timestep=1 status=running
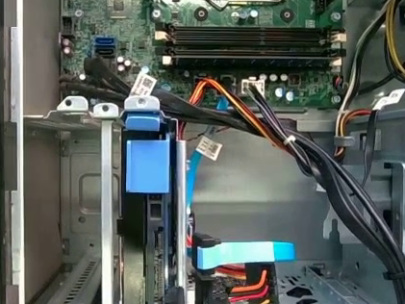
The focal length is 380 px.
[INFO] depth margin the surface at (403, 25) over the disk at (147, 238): 166 mm.
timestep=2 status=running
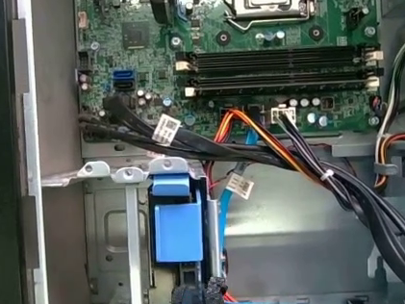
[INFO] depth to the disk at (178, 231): 172 mm.
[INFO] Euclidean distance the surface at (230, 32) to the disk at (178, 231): 196 mm.
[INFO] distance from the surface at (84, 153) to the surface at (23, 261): 166 mm.
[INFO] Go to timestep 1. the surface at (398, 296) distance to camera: 226 mm.
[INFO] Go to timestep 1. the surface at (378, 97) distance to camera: 356 mm.
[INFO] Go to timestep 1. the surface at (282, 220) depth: 357 mm.
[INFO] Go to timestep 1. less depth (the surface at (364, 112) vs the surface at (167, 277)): The surface at (167, 277).
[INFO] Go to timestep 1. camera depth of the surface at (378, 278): 294 mm.
